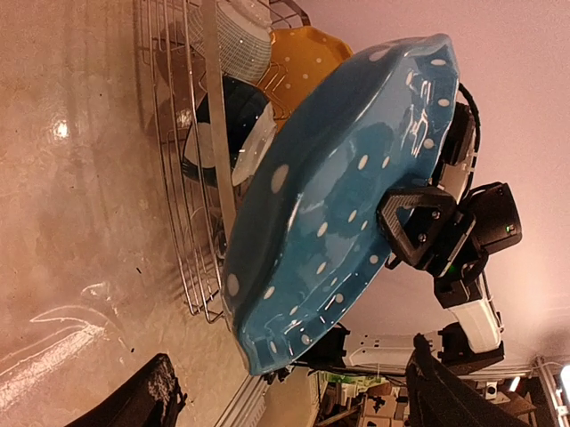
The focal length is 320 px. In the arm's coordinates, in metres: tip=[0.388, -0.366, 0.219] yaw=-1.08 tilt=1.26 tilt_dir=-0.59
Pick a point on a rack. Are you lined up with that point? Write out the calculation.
Rack: pixel (197, 230)
Going straight down, the gripper lands at: (19, 290)
Gap right in the image: about 0.233 m
Gap up in the image: about 0.034 m
Image right, in the arm's axes = (cos(yaw), sin(yaw)) = (cos(-1.08), sin(-1.08)) = (0.471, -0.882)
Image up, in the arm's axes = (-sin(yaw), cos(yaw)) = (0.882, 0.471)
Move = gap right * image right + gap up * image up = 0.233 * (0.471, -0.882) + 0.034 * (0.882, 0.471) = (0.140, -0.189) m
Target = tip + move = (0.388, -0.366) + (0.140, -0.189) = (0.528, -0.555) m
Length of the move = sqrt(0.140^2 + (-0.189)^2) = 0.235 m
Lined up (within 0.02 m)? 0.235 >= 0.02, so no
